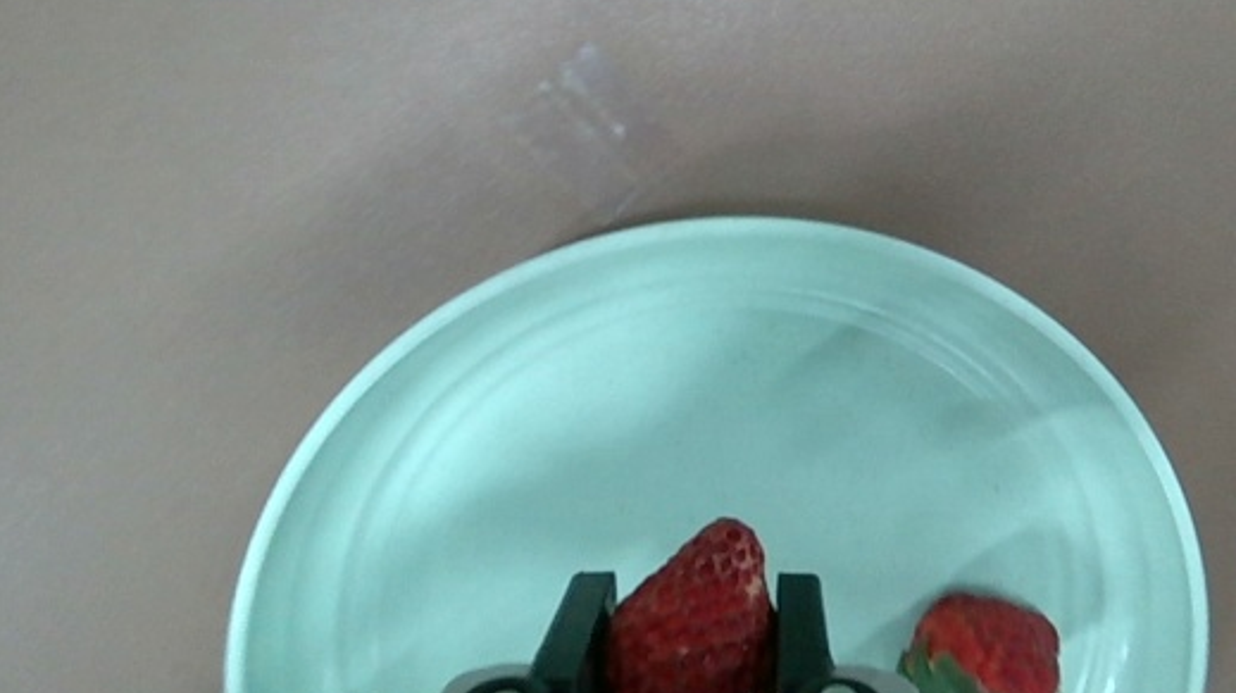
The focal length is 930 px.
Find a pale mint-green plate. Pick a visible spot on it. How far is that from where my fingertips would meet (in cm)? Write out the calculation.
Where the fingertips would meet: pixel (692, 628), depth: about 16.4 cm
Pale mint-green plate: pixel (829, 386), depth: about 19.3 cm
Forward = object depth - fingertip depth = 19.3 - 16.4 = 2.9 cm
Right of the fingertips: about 2.7 cm
Down from the fingertips: about -4.0 cm
Distance = sqrt(forward^2 + right^2 + down^2) = sqrt(2.9^2 + 2.7^2 + (-4.0)^2) = 5.6 cm
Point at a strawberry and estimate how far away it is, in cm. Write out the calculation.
Pixel: (691, 637)
Edges: (606, 647), (772, 647)
Apparent span = 772 - 606 = 166 px
Physical span: about 2.5 cm
Depth = focal length * physical span / apparent span = 930 * 2.5 / 166 = 14.0 cm
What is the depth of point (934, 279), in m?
0.175
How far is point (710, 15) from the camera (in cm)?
18.3
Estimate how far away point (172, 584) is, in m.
0.195
